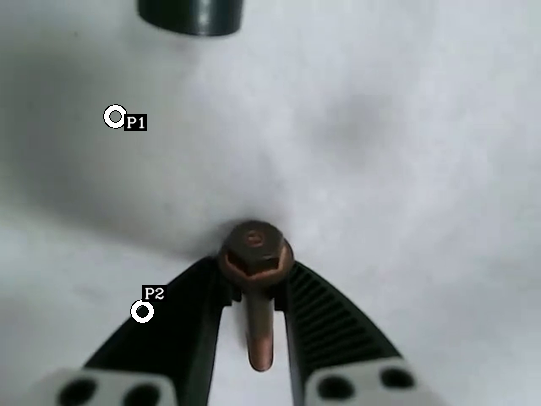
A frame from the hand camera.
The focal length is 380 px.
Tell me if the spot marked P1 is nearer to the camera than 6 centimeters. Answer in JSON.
{"result": false}

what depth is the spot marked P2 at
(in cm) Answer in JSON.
{"result_cm": 9.9}

